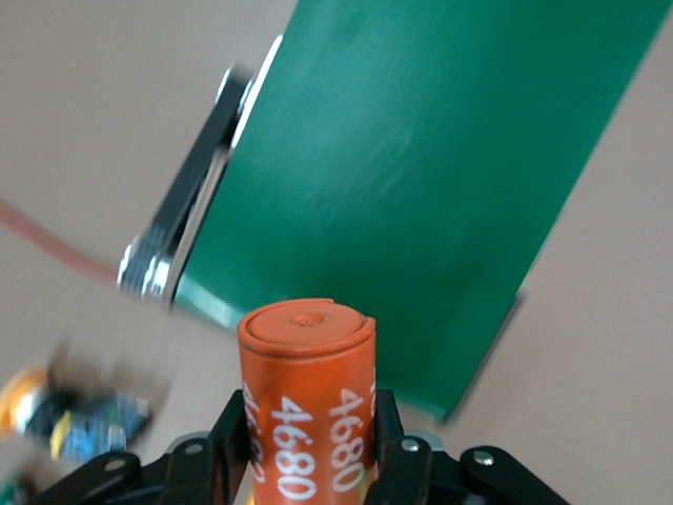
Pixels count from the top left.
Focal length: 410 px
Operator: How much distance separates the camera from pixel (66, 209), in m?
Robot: I'd estimate 0.260 metres.
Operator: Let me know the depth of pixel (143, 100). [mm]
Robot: Approximately 250 millimetres.
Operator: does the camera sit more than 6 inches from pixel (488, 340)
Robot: Yes
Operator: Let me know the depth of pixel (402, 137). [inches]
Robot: The depth is 7.2 inches.
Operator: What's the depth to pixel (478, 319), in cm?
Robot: Around 19.3 centimetres.
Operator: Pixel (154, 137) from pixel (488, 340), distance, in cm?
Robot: My estimate is 22.7 centimetres.
